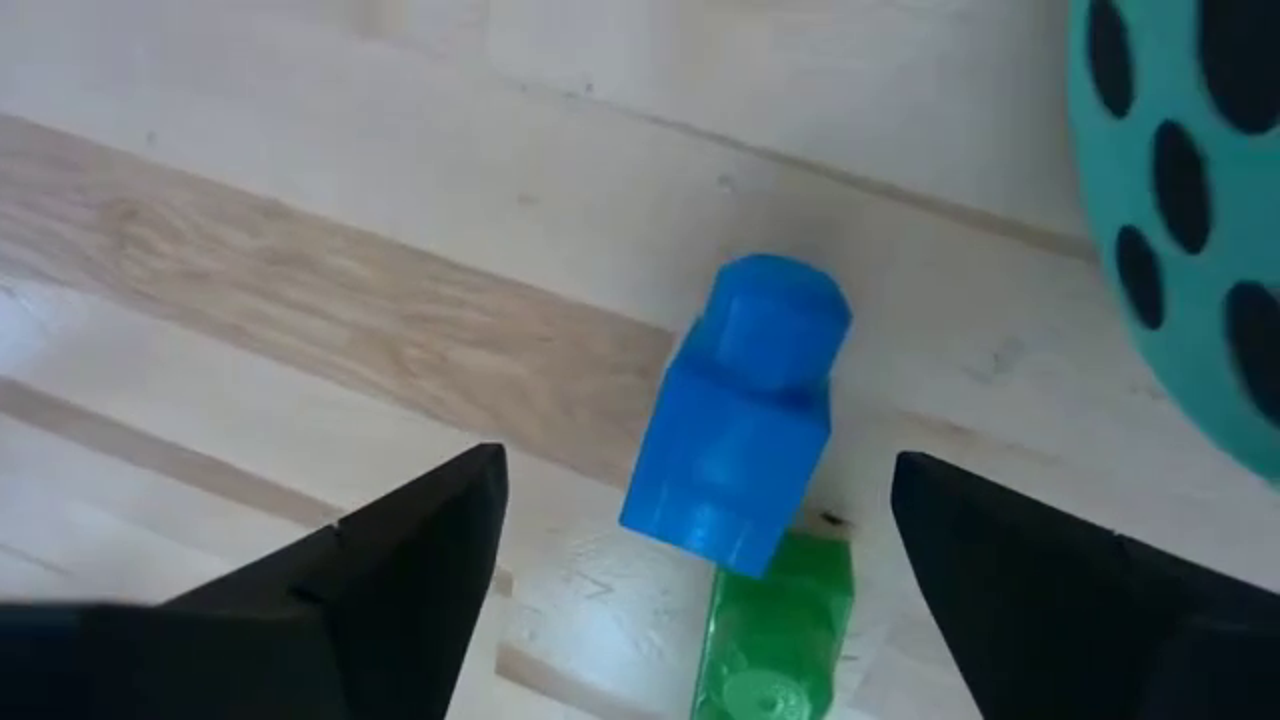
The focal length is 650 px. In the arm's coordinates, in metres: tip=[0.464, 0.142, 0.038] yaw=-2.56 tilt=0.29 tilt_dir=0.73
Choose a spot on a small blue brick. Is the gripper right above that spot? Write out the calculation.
Small blue brick: at (731, 425)
Spot straight below the gripper: (716, 437)
Offset right in the image ≈ 0.002 m
Offset up in the image ≈ 0.003 m
Image right, in the arm's axes = (cos(yaw), sin(yaw)) = (cos(-2.56), sin(-2.56)) = (-0.836, -0.549)
Image up, in the arm's axes = (-sin(yaw), cos(yaw)) = (0.549, -0.836)
Move = offset right × image right + offset up × image up = 0.002 × (-0.836, -0.549) + 0.003 × (0.549, -0.836) = (0.000, -0.004) m
Goal = tip + move = (0.464, 0.142) + (0.000, -0.004) = (0.464, 0.138) m
Length of the move = √(0.000² + (-0.004)²) = 0.004 m
Lined up (within 0.02 m)? 0.004 < 0.02, so yes
